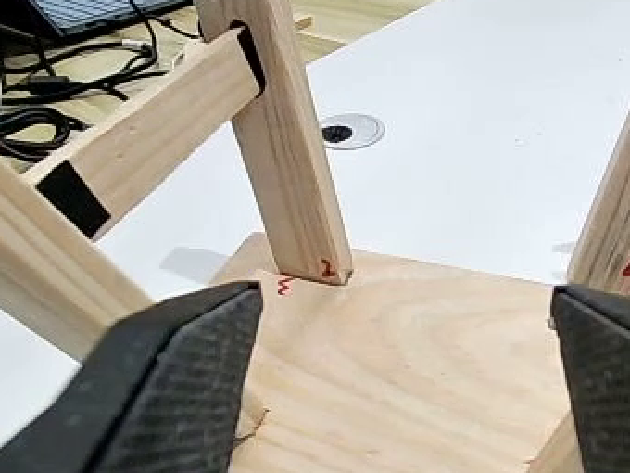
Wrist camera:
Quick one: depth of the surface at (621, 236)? The depth is 19.9 centimeters.
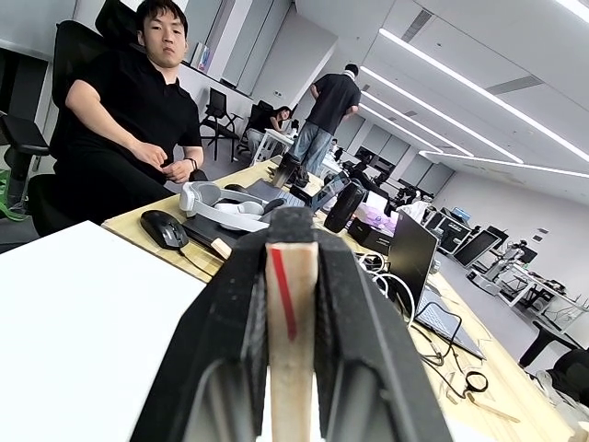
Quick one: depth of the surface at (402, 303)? The depth is 83.7 centimeters.
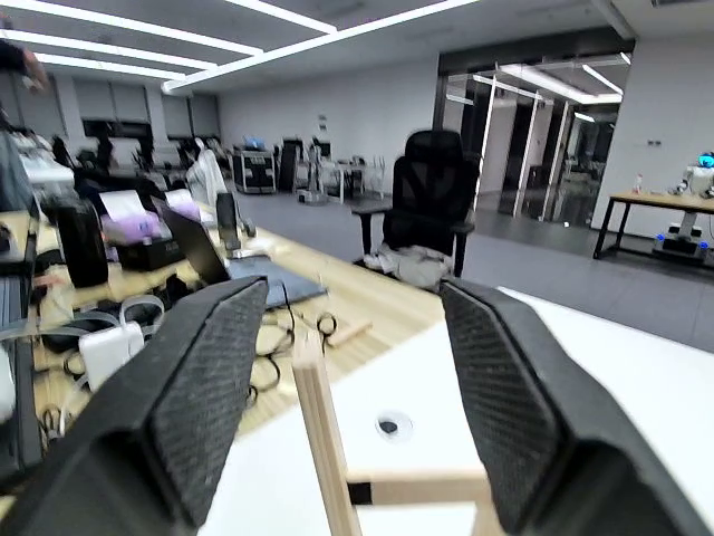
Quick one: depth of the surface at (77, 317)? The depth is 71.0 centimeters.
